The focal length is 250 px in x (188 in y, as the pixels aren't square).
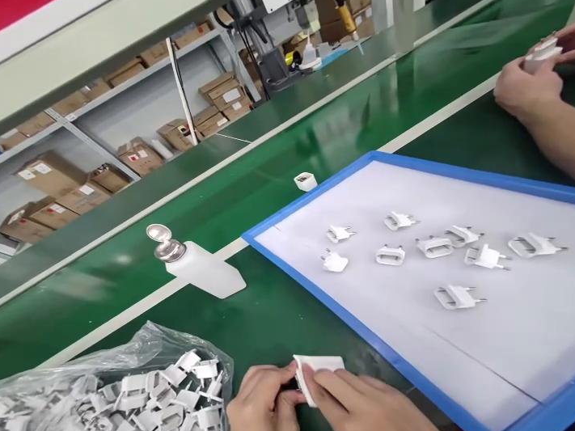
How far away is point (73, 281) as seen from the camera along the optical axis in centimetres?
65.9

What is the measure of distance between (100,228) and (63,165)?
2.111 m

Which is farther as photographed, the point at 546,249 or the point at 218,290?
the point at 218,290

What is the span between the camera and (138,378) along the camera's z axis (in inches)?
12.36

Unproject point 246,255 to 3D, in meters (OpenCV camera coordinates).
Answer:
(-0.082, 0.104, 0.483)

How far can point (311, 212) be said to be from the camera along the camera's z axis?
1.637 ft

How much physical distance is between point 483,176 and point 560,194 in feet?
0.301

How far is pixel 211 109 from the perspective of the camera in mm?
3090

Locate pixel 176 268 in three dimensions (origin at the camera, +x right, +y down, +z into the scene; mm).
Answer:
(-155, 97, 326)

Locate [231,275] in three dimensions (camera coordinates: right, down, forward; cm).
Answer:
(-9.9, 14.0, 42.2)

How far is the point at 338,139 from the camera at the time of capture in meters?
1.714

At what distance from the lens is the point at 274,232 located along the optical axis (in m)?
0.485

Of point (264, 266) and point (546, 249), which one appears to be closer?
point (546, 249)

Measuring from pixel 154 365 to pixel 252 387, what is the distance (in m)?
0.209

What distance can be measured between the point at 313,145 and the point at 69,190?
2.746m

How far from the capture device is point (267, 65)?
4.324 feet

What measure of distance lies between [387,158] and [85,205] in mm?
3265

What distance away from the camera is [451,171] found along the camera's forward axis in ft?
1.557

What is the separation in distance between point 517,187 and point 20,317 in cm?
115.5

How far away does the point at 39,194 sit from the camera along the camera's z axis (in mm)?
2633
